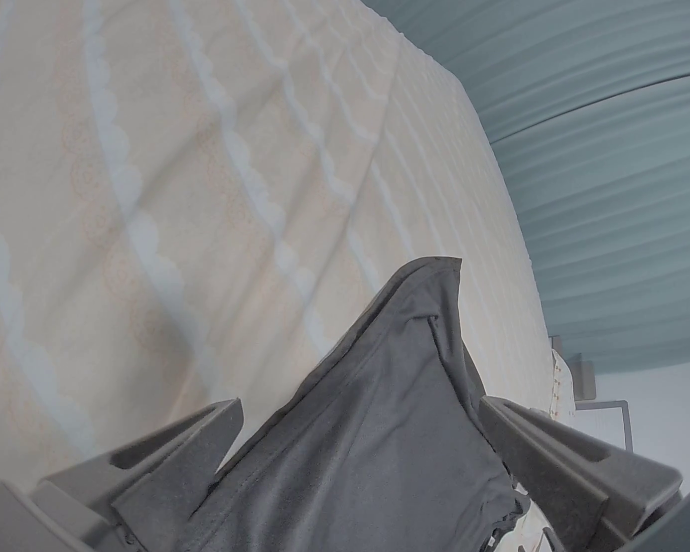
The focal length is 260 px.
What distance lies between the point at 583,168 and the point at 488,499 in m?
1.475

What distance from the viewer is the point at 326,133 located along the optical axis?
216mm

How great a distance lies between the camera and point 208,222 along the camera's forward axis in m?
0.138

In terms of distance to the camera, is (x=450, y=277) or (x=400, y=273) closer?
(x=400, y=273)

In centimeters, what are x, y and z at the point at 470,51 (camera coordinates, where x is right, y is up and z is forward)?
(65.0, 121.6, 101.2)

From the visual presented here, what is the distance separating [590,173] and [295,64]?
4.915 feet

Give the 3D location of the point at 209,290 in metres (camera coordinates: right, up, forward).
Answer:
(-0.073, -0.008, 0.132)

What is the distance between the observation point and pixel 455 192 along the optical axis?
0.426 m

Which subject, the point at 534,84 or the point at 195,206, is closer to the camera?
the point at 195,206

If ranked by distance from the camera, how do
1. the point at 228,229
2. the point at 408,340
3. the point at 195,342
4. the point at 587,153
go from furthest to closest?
the point at 587,153 > the point at 408,340 > the point at 228,229 > the point at 195,342

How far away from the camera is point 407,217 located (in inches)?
11.26

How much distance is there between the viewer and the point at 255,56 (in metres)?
0.178

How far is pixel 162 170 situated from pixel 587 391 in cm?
207.5

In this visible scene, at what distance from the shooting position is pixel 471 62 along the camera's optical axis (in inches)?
40.79

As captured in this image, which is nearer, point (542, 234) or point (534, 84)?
point (534, 84)

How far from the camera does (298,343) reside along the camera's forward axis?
0.162 m

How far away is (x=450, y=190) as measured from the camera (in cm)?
40.9

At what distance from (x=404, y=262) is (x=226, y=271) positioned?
0.178 metres

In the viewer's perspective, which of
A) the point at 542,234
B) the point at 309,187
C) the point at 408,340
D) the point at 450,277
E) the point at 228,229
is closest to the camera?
the point at 228,229

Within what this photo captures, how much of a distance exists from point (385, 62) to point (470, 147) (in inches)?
16.00

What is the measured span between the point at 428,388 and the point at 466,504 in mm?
222

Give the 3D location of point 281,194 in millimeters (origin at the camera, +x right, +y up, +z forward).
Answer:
(-45, 57, 173)

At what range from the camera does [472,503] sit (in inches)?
10.82
